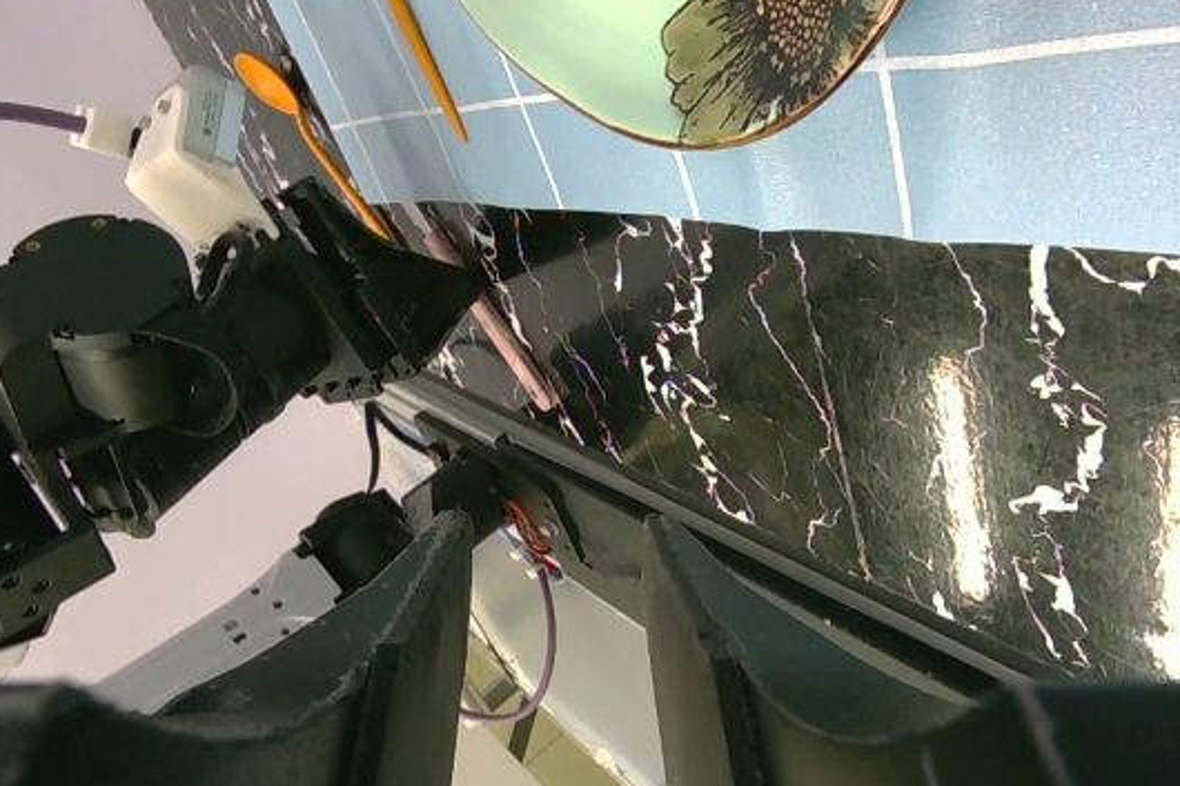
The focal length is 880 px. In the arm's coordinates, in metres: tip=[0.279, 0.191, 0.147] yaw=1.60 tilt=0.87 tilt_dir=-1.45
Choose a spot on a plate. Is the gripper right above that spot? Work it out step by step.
Plate: at (693, 5)
Spot straight below the gripper: (1003, 183)
Offset right in the image ≈ -0.090 m
Offset up in the image ≈ 0.010 m
Image right, in the arm's axes = (cos(yaw), sin(yaw)) = (cos(1.60), sin(1.60)) = (-0.029, 1.000)
Image up, in the arm's axes = (-sin(yaw), cos(yaw)) = (-1.000, -0.029)
Move = offset right · image right + offset up · image up = -0.090 · (-0.029, 1.000) + 0.010 · (-1.000, -0.029) = (-0.007, -0.090) m
Goal = tip + move = (0.279, 0.191) + (-0.007, -0.090) = (0.272, 0.101) m
Length of the move = √((-0.007)² + (-0.090)²) = 0.090 m
Lined up (within 0.02 m)? 0.090 ≥ 0.02, so no
